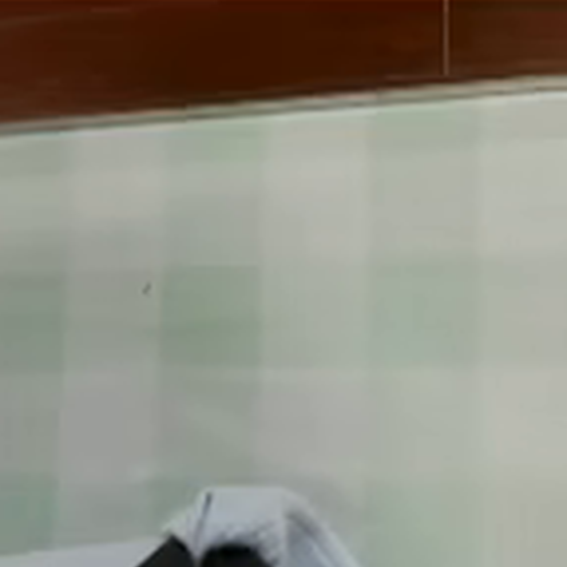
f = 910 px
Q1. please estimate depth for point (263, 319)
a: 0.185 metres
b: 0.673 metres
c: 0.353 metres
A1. c

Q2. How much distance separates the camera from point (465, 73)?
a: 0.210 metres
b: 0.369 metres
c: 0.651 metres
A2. b

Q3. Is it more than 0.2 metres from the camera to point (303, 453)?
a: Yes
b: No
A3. a

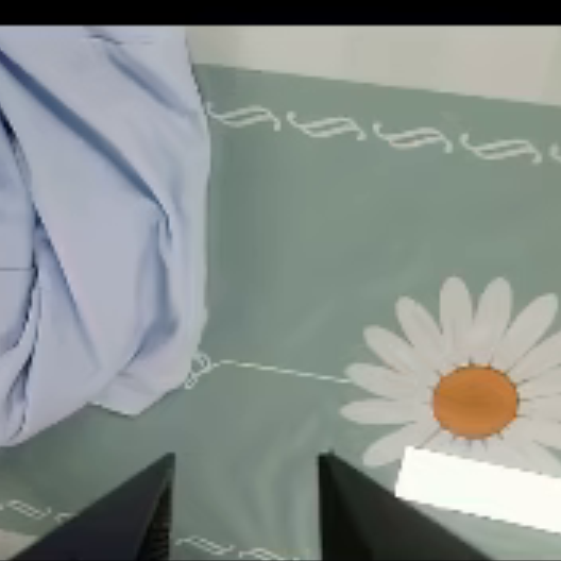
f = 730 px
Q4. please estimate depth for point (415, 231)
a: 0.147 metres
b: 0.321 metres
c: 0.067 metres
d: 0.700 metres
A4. b

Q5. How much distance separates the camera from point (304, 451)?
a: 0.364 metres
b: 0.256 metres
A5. a

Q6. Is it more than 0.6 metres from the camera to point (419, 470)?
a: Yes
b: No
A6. b

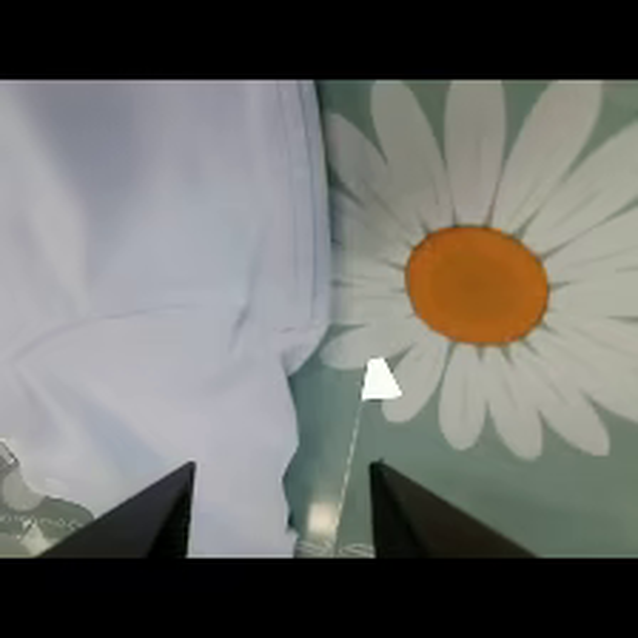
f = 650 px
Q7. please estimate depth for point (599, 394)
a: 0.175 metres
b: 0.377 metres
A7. a

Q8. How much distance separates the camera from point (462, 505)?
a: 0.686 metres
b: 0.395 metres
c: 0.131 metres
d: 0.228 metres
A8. d

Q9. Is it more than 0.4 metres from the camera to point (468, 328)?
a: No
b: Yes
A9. a

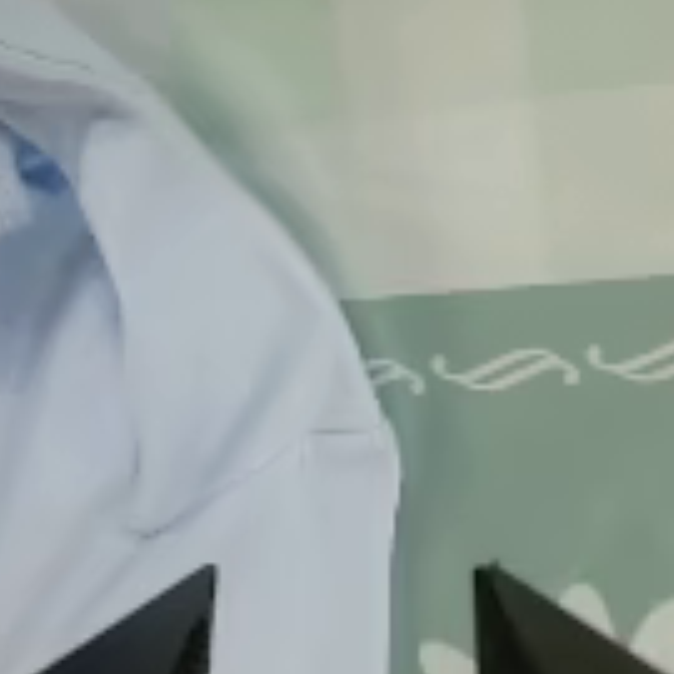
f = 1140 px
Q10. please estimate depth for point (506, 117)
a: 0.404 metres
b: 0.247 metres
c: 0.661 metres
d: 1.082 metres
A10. b

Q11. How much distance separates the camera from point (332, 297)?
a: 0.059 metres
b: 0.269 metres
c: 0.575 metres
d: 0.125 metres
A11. b

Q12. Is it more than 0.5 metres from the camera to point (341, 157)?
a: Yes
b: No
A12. b

